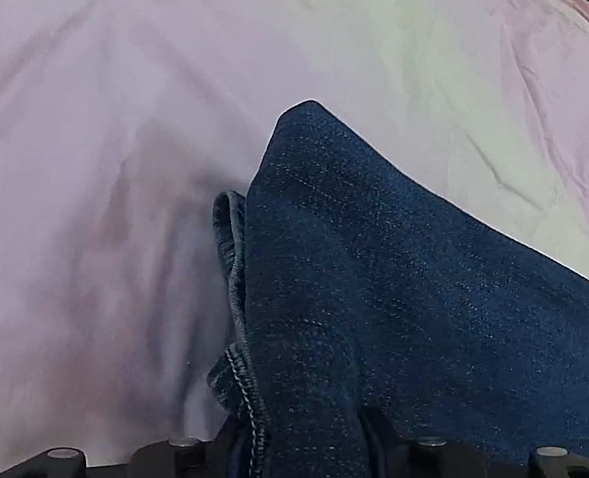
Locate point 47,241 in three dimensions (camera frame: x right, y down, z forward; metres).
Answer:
(-0.072, 0.000, 0.149)

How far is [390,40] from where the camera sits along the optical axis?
37.1 centimetres

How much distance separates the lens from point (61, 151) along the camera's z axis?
0.16 metres

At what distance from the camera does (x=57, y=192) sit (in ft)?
0.51

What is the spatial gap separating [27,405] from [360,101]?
10.02 inches

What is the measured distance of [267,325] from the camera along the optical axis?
14.2 centimetres

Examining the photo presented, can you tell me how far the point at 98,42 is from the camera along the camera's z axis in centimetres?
18.4

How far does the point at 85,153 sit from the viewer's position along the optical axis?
16.9 cm

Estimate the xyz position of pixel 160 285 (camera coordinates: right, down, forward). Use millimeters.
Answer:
(-44, 15, 177)

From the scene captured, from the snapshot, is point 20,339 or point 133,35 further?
point 133,35

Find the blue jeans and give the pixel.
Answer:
(414, 303)

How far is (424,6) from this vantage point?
0.45m

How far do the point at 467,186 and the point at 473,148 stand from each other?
48 mm

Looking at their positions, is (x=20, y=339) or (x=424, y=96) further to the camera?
(x=424, y=96)

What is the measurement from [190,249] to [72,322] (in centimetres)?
5.5

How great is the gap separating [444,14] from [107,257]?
0.44m

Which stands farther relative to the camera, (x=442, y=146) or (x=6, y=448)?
(x=442, y=146)

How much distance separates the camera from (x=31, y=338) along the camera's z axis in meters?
0.14

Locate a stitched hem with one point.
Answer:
(247,386)
